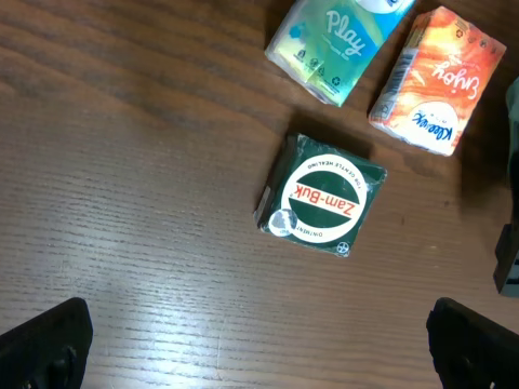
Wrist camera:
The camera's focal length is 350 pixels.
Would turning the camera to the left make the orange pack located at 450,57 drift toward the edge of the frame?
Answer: yes
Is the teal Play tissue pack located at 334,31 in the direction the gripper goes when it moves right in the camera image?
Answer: yes
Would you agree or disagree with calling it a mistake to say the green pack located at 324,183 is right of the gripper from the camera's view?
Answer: disagree
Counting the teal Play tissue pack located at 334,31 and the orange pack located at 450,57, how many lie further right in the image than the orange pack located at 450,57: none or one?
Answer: none
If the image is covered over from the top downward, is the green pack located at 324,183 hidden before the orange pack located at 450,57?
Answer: no
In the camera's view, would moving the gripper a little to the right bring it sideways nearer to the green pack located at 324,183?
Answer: yes
